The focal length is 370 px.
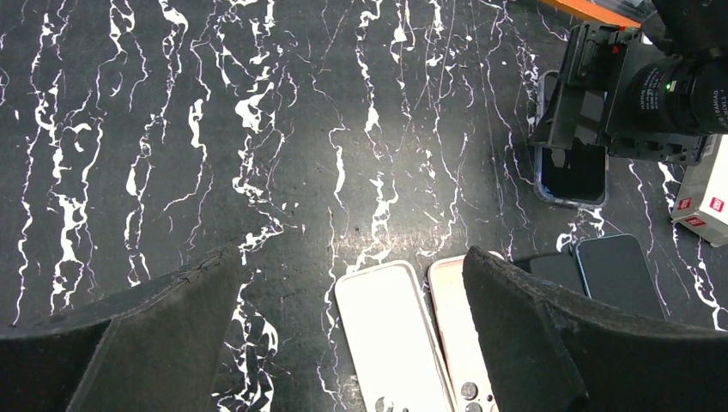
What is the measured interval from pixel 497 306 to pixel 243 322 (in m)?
0.268

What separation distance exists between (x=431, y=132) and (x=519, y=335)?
0.312 m

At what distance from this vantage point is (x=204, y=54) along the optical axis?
0.387 metres

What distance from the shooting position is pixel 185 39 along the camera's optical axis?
1.279ft

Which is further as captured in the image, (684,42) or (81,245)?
(81,245)

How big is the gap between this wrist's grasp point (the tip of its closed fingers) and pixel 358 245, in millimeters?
204

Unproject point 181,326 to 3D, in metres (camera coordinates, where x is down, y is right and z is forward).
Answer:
(0.031, -0.047, 0.098)

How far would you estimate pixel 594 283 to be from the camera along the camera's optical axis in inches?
14.04

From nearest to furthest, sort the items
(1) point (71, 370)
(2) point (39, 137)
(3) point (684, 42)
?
1. (1) point (71, 370)
2. (3) point (684, 42)
3. (2) point (39, 137)

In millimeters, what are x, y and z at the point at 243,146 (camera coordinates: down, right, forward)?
(-63, -113, 367)

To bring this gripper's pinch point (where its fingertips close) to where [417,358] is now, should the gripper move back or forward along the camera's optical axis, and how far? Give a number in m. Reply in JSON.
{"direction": "forward", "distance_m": 0.181}

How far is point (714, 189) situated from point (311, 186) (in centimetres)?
39.7

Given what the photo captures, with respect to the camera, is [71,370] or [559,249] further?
[559,249]

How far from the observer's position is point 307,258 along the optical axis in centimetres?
34.6

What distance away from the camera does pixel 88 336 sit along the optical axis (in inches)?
2.54

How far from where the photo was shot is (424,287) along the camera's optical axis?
0.348 m

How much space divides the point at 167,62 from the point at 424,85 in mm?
271

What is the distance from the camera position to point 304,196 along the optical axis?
360 millimetres

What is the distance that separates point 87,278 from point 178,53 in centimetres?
23.8

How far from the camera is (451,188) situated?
374mm

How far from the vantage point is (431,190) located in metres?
0.372

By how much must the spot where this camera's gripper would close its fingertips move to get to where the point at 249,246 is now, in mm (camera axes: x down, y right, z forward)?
(17, -98, 195)

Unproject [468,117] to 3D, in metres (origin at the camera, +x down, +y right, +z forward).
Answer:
(-0.099, 0.118, 0.395)

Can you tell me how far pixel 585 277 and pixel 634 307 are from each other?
58mm

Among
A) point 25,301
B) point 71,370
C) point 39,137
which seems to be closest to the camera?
point 71,370

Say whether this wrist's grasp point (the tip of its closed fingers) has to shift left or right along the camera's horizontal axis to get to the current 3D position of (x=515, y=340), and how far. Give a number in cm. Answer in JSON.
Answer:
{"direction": "right", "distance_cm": 4.6}

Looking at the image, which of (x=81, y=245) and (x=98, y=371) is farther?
(x=81, y=245)
